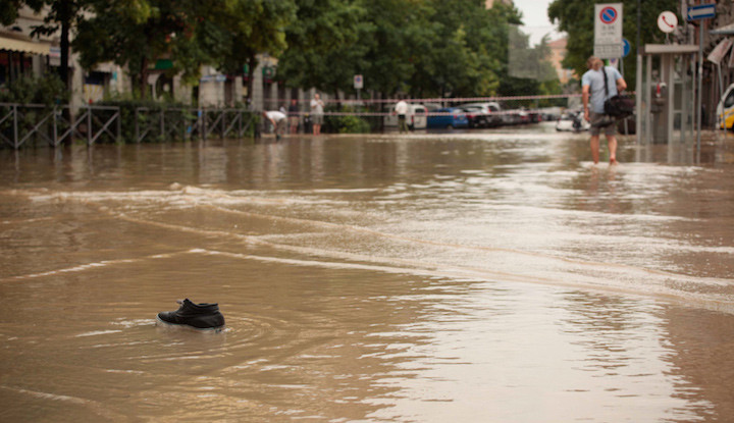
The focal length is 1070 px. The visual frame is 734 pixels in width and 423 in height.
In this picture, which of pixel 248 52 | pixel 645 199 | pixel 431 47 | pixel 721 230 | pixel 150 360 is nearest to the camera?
pixel 150 360

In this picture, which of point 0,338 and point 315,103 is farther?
point 315,103

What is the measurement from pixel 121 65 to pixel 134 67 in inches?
17.3

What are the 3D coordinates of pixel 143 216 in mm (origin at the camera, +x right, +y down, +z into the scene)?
(-1917, 44, 9180)

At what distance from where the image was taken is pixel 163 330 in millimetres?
4387

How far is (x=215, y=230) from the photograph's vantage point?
8.10 metres

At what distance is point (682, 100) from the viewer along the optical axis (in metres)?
28.1

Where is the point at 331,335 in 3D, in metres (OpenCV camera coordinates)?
(-0.14, 0.50, 4.31)

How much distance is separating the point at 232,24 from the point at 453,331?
95.3 feet

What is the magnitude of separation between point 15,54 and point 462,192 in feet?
88.8

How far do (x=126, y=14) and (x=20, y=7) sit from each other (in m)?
3.03

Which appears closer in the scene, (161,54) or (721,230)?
(721,230)

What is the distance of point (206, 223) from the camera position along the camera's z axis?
28.2 ft

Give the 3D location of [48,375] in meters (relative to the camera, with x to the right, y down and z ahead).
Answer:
(-1.09, 0.56, 3.65)

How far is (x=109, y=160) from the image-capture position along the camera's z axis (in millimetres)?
19625

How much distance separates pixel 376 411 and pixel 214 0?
28.4 metres

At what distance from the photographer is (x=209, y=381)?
358cm

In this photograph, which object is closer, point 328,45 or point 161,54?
point 161,54

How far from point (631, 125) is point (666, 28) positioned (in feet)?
29.0

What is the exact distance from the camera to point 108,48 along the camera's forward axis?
97.7 ft

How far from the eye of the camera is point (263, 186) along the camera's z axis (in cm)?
1279

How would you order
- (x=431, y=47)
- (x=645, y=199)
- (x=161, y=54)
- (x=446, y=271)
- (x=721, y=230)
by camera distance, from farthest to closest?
(x=431, y=47) → (x=161, y=54) → (x=645, y=199) → (x=721, y=230) → (x=446, y=271)

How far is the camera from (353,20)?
43688 millimetres
